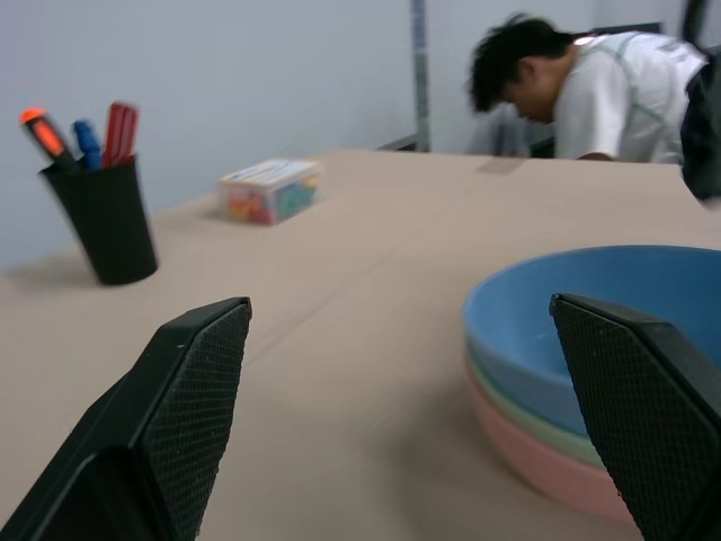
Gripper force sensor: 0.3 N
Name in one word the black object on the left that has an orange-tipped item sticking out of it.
Cup

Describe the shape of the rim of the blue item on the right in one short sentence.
Its rim is round.

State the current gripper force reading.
0.3 N

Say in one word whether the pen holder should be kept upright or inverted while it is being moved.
Upright

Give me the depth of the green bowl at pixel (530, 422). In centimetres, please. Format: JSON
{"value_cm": 17.3}

